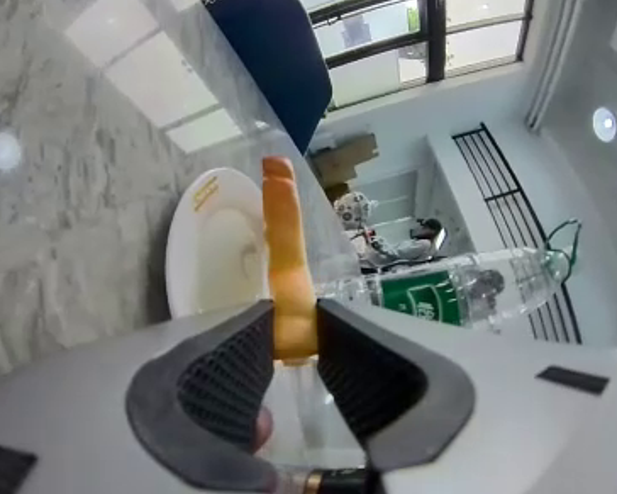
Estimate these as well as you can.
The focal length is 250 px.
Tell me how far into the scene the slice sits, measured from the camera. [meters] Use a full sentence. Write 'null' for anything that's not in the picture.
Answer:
By my estimate, the slice is 0.12 m from the camera.
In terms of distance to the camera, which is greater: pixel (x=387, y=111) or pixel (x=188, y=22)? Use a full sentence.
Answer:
Of the two, pixel (x=387, y=111) and pixel (x=188, y=22), the farther is pixel (x=387, y=111).
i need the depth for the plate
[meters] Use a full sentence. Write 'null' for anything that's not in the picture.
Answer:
Relative to the camera, the plate sits at a depth of 0.14 m.
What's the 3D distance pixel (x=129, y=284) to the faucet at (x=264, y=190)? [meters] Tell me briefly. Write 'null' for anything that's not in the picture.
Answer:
null
